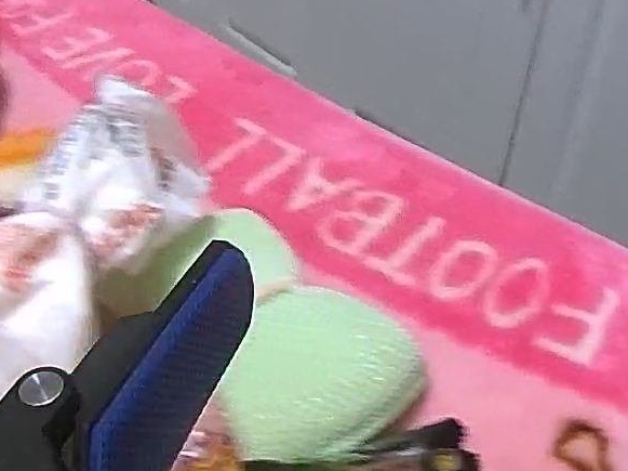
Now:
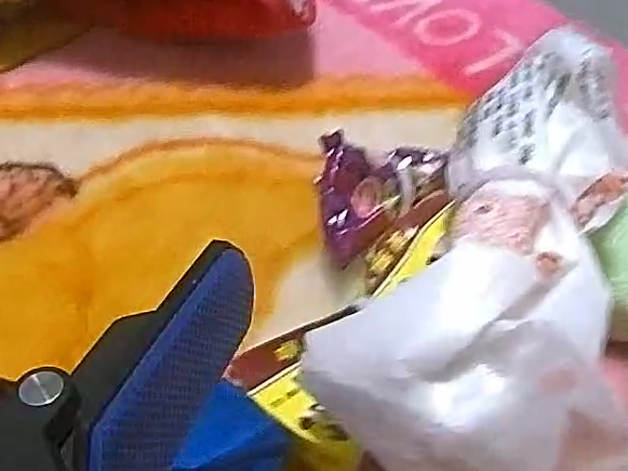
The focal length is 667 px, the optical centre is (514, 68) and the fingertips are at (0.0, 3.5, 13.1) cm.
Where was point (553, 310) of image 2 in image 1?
[26, 319]
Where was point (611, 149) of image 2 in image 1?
[144, 184]
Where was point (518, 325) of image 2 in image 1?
out of view
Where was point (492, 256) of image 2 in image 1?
out of view
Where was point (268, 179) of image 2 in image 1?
out of view
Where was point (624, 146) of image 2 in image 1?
[184, 179]
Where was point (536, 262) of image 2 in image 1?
[1, 277]
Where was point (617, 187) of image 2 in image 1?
[145, 218]
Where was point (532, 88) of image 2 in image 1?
[75, 132]
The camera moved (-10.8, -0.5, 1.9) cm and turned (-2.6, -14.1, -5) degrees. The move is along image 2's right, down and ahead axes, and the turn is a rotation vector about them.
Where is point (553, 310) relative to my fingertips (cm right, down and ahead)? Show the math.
Match in image 1: (26, 319)
Lens distortion: too large to triangulate
Depth by eye: about 14.4 cm
Right of the camera: about 0.9 cm
Down from the camera: about 5.5 cm
From the fingertips = (right, down, depth) - fingertips = (0.9, 5.5, 14.4) - (0.0, 3.5, 13.1) = (0.9, 2.0, 1.3) cm
Between the fingers? no
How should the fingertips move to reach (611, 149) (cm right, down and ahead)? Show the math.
Match in image 1: (144, 184)
Lens distortion: too large to triangulate
Depth by eye: about 21.1 cm
Right of the camera = (x - centre x) * depth / focal length = (611 - 514) * 21.1 / 667 = 3.1 cm
Down from the camera = (y - centre y) * depth / focal length = (149 - 68) * 21.1 / 667 = 2.6 cm
From the fingertips = (right, down, depth) - fingertips = (3.1, 2.6, 21.1) - (0.0, 3.5, 13.1) = (3.1, -0.9, 8.0) cm
Between the fingers? no
